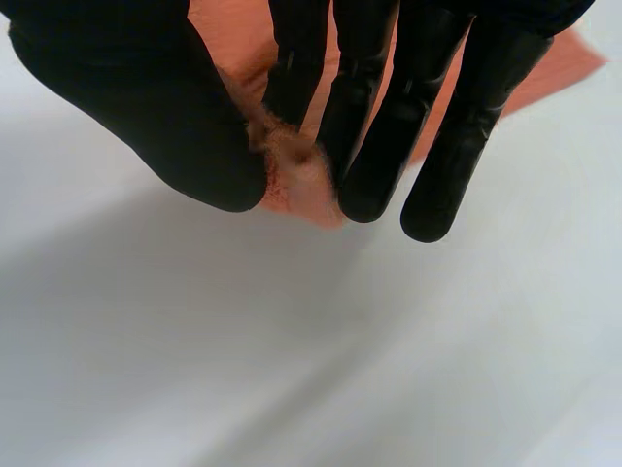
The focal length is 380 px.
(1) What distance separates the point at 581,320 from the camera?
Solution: About 33.0 centimeters.
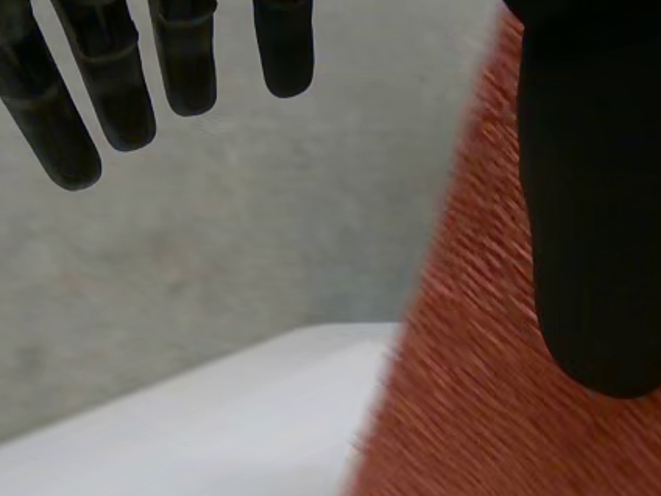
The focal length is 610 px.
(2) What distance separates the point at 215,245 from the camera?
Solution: About 80.9 centimeters.
